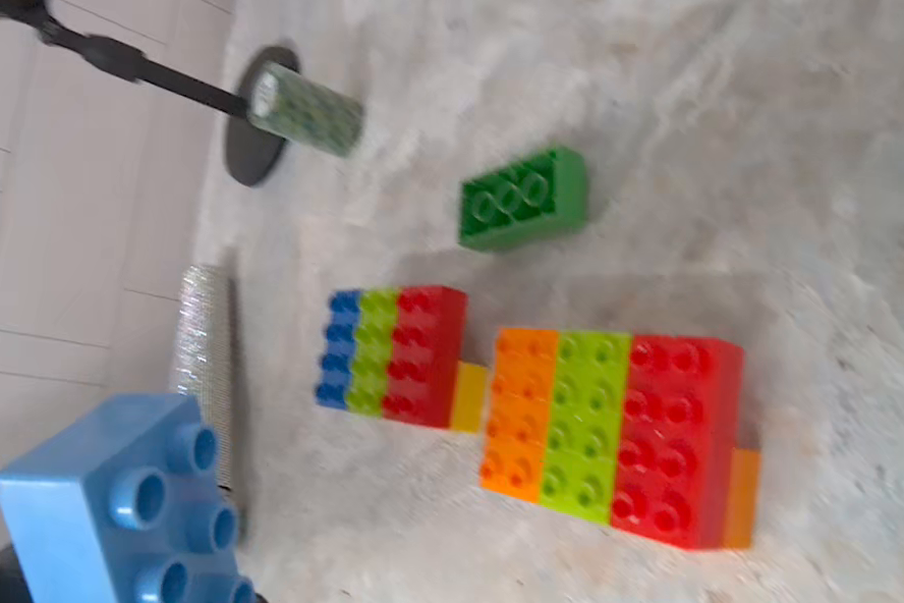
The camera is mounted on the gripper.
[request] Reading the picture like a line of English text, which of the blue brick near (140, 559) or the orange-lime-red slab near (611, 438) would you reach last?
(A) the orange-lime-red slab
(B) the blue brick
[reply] A
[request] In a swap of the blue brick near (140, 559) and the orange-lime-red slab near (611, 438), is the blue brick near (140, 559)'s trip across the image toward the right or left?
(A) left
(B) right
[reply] B
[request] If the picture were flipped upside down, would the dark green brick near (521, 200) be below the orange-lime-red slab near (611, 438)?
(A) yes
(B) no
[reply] A
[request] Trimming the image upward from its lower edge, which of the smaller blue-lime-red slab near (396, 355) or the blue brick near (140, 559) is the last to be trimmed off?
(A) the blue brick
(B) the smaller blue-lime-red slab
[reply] B
